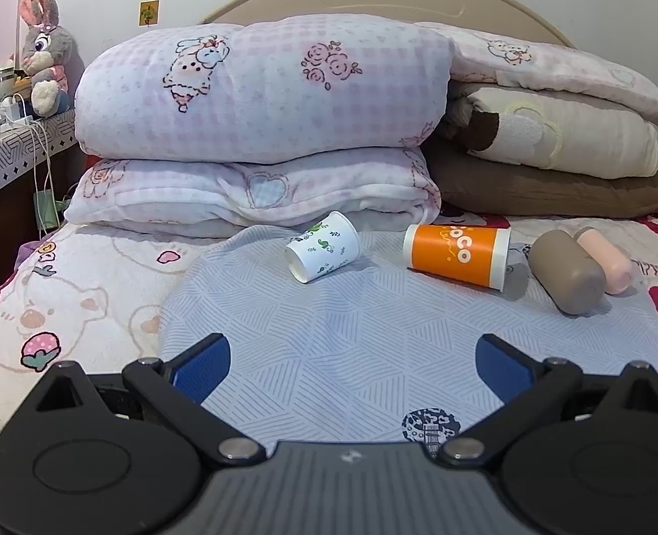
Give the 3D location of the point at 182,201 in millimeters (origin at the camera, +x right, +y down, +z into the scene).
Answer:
(-228, -101, 562)

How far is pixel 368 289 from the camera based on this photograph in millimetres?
470

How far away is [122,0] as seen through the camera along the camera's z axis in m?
0.931

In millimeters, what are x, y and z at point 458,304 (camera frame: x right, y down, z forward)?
(152, 45, 436)

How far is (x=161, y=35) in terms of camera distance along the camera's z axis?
1.780 ft

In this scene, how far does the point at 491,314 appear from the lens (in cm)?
42.1

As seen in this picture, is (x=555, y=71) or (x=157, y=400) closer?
(x=157, y=400)

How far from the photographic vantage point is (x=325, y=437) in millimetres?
293

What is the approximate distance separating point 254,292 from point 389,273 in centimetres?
17.4

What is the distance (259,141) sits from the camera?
543 millimetres

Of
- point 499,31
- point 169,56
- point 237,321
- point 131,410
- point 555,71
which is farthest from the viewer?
point 499,31

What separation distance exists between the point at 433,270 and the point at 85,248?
55.7 centimetres

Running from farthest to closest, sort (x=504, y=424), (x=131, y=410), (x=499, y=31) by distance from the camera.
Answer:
(x=499, y=31) > (x=131, y=410) > (x=504, y=424)

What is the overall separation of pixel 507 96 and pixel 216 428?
71.8cm

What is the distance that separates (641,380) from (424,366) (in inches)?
11.82

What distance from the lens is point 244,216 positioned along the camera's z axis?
0.587 metres

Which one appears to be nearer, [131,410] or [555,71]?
[131,410]

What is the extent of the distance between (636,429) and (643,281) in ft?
2.111

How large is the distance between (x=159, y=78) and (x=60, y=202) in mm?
899

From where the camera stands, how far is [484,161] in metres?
0.670

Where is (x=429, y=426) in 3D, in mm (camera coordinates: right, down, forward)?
(84, 136, 301)

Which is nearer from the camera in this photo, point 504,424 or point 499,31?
point 504,424

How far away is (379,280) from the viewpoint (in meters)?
0.487
